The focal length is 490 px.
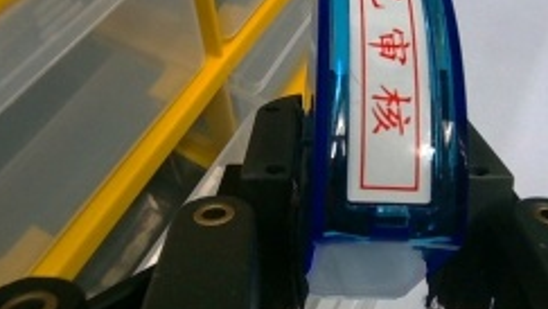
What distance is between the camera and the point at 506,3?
1.242 ft

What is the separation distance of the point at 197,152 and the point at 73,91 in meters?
0.146

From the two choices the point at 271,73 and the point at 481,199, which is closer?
the point at 481,199

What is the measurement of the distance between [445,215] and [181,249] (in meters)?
0.038

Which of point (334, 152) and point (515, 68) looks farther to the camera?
point (515, 68)

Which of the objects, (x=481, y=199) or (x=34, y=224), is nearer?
(x=481, y=199)

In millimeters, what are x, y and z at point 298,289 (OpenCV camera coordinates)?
(5, 24, 88)

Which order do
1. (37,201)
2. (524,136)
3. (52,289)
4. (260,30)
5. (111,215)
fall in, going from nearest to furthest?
(52,289) → (37,201) → (111,215) → (260,30) → (524,136)

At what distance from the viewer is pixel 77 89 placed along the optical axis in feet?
0.471

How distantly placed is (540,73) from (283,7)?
220 millimetres

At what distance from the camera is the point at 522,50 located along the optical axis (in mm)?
354

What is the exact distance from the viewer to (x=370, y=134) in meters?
0.072

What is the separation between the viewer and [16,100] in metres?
0.126

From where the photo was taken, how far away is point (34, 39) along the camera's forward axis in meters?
0.113

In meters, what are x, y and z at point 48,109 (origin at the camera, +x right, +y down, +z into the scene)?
(-0.061, -0.013, 0.137)

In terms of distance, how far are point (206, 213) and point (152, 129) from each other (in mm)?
117

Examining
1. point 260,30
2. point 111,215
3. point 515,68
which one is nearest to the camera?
point 111,215

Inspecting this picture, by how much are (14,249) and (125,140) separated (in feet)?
0.156

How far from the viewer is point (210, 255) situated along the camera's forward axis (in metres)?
0.068

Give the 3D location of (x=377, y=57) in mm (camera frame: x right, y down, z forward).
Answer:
(16, -15, 75)

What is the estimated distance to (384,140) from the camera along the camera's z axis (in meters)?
0.071

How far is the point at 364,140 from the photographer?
0.235 ft

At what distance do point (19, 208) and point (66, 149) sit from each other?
2.0 centimetres
